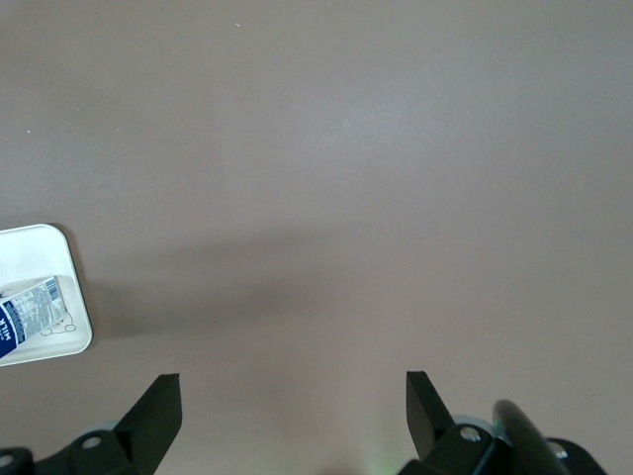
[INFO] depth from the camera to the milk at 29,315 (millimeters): 541
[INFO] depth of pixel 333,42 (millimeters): 563
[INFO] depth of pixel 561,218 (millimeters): 610
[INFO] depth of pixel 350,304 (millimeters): 634
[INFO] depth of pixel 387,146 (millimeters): 590
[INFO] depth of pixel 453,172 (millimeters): 597
